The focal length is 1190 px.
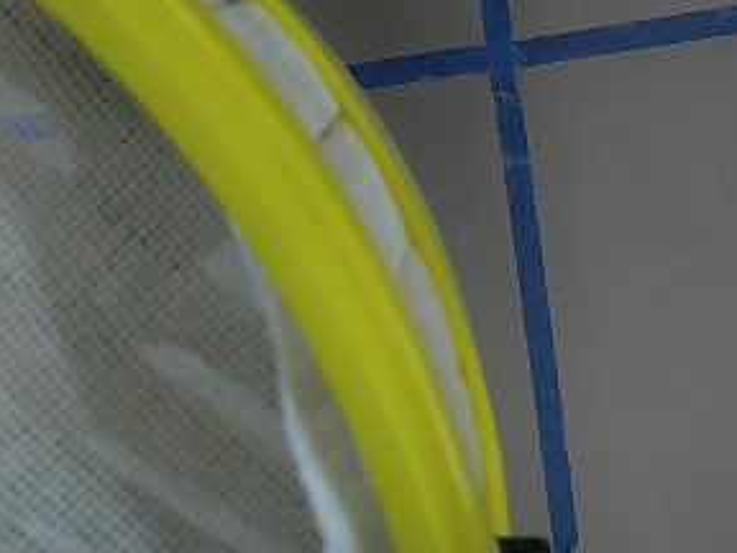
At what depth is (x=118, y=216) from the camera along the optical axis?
5.55 inches

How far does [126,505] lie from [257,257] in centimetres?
6.0

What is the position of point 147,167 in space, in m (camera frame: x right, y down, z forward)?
(-0.026, -0.013, 0.138)

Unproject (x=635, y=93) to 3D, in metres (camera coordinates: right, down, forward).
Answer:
(0.096, -0.066, 0.426)

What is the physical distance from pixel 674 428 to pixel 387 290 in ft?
1.201

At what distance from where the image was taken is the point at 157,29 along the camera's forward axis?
0.333 feet

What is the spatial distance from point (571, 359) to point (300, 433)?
340 mm

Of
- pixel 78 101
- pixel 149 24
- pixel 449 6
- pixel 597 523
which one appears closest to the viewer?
pixel 149 24

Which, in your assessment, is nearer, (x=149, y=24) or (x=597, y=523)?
(x=149, y=24)

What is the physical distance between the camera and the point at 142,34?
0.101m

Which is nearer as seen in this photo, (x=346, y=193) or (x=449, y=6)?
(x=346, y=193)

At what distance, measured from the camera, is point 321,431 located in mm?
117

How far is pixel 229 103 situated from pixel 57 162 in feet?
0.146

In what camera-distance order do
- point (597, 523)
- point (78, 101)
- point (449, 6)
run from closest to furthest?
point (78, 101)
point (449, 6)
point (597, 523)

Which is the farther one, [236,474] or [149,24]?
[236,474]

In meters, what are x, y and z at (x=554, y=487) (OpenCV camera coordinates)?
(0.070, 0.080, 0.459)

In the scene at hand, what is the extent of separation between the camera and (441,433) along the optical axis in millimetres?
112

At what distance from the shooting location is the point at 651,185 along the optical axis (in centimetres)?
43.3

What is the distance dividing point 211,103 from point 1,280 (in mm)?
56

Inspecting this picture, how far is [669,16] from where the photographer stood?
16.50 inches

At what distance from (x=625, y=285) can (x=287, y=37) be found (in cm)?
33.9

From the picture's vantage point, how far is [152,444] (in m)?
0.151

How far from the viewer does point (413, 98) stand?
42.8cm
